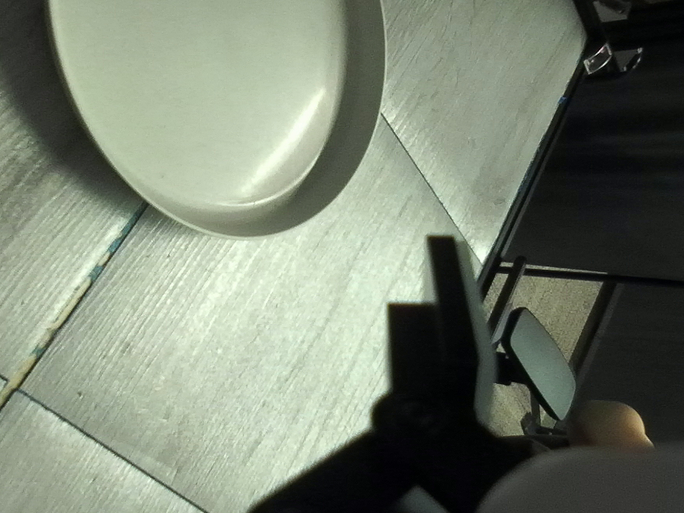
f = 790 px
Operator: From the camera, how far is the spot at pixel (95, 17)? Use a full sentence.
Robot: The z-distance from the camera to the spot at pixel (95, 17) is 0.425 m.
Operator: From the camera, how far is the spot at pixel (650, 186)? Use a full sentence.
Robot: The z-distance from the camera to the spot at pixel (650, 186) is 2.440 m.
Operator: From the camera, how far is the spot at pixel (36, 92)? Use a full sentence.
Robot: The z-distance from the camera to the spot at pixel (36, 92) is 0.407 m.
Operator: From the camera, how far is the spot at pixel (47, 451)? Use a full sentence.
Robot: The z-distance from the camera to the spot at pixel (47, 451) is 0.418 m.
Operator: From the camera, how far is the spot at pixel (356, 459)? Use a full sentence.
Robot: The z-distance from the camera to the spot at pixel (356, 459) is 0.105 m.
